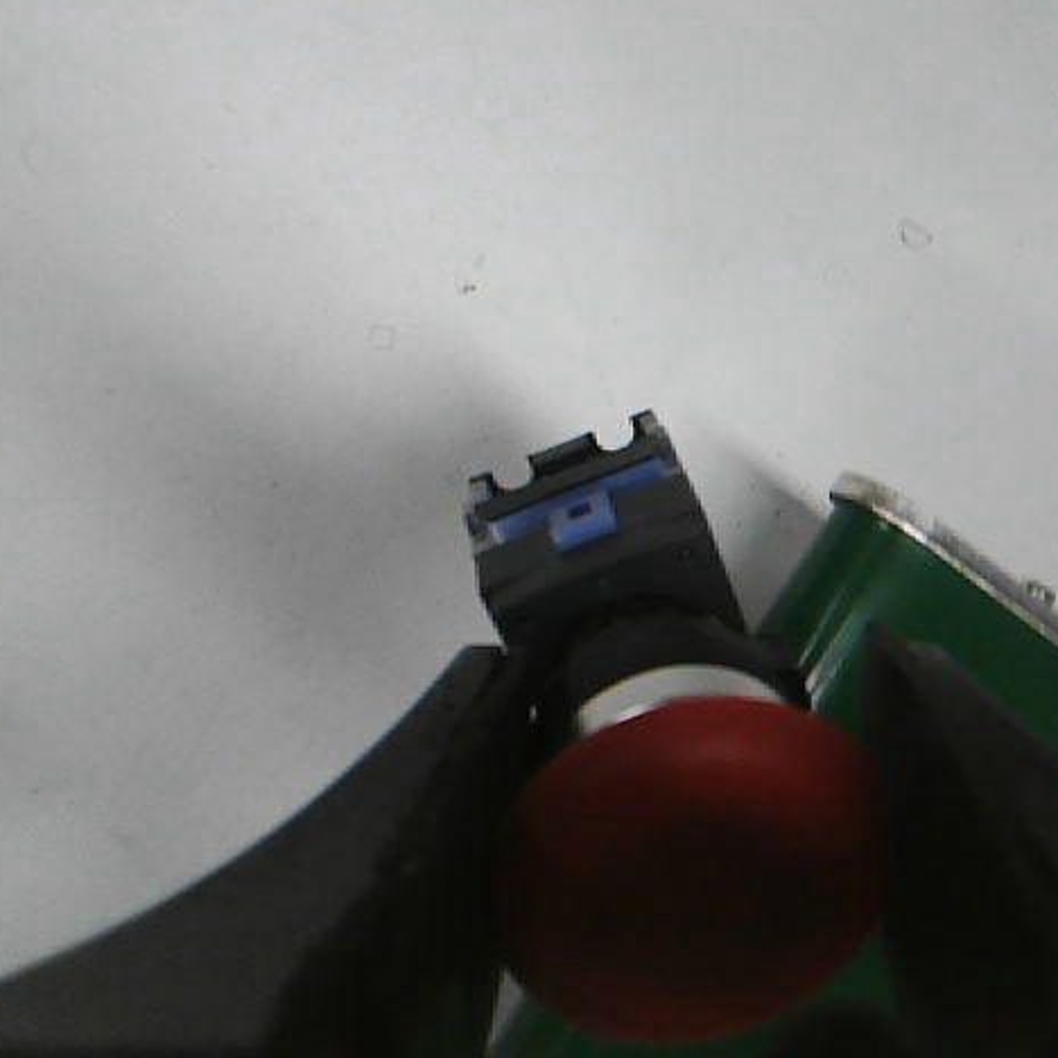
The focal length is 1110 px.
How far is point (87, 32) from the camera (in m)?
0.207
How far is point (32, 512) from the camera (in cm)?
21.0
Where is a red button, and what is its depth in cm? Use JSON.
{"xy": [692, 876], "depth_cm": 10.0}
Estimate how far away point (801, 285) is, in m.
0.260
